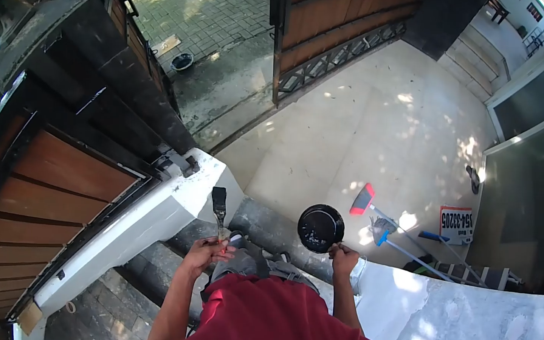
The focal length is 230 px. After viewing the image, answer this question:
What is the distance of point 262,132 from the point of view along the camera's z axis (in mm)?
1971

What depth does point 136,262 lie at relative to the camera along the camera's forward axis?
47.18 inches

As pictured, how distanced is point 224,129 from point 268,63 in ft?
2.95

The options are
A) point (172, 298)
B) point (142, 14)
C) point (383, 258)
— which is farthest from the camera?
point (142, 14)

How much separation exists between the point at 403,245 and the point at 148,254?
1.97 m

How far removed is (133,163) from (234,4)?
3.30 metres

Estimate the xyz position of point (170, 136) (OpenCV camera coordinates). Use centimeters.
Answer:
(-34.4, -11.7, 73.2)

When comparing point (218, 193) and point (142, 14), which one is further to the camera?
point (142, 14)

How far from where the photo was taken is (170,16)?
106.72 inches

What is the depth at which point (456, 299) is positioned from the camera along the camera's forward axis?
1.946 ft

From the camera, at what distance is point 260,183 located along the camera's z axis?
1.85 m

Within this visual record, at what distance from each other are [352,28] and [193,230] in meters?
2.06

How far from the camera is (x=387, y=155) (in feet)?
6.37

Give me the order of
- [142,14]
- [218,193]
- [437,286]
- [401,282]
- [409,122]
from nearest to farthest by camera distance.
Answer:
1. [218,193]
2. [437,286]
3. [401,282]
4. [409,122]
5. [142,14]

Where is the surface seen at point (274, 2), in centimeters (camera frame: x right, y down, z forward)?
(2.4, -89.8, 101.4)

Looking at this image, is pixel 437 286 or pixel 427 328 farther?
pixel 437 286

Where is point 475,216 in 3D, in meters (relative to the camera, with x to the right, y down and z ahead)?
(2.182, 0.476, 1.734)

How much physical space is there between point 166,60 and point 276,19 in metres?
1.94

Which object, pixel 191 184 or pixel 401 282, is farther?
pixel 401 282

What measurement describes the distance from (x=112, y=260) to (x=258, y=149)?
4.526ft

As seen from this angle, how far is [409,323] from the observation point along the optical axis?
77.1cm

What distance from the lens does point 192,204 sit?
2.853 feet

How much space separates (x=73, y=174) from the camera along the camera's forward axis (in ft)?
1.56
